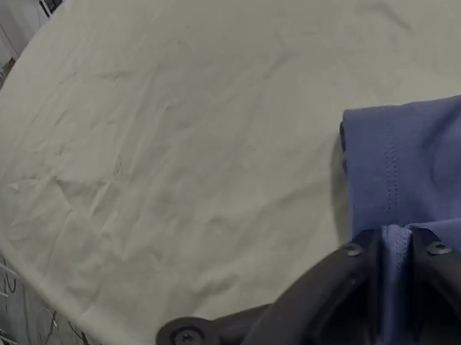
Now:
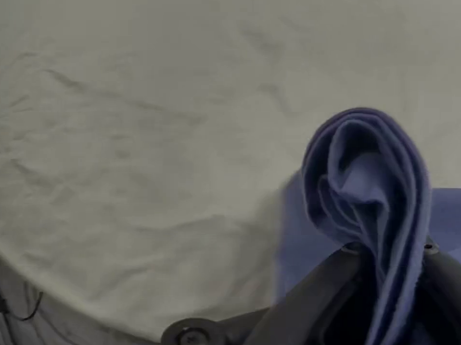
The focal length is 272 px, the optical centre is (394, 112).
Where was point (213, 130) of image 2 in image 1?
[307, 61]
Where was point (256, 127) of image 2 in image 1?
[366, 45]
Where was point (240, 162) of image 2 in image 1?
[355, 87]
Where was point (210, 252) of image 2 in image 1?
[328, 229]
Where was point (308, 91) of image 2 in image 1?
[418, 2]
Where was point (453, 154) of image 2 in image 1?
out of view
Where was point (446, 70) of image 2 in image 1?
out of view
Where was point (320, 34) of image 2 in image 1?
out of view
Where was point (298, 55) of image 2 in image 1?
out of view
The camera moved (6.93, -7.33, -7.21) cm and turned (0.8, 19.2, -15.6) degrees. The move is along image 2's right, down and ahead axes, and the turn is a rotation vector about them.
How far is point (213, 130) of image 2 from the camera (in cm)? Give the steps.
Same point in image 1: (307, 61)
Lens distortion: too large to triangulate
Estimated depth ≈ 22.4 cm
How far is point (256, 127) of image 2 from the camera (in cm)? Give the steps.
Same point in image 1: (366, 45)
Lens distortion: too large to triangulate
Estimated depth ≈ 25.0 cm
